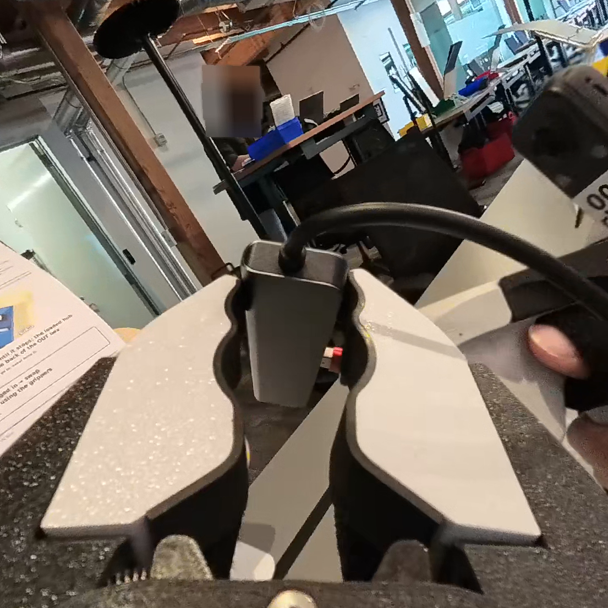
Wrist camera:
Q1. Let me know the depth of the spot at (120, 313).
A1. about 4647 millimeters

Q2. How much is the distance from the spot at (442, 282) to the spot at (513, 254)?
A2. about 1056 millimeters

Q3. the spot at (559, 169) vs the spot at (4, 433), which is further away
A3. the spot at (4, 433)

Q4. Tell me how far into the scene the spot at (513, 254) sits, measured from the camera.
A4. about 101 millimeters

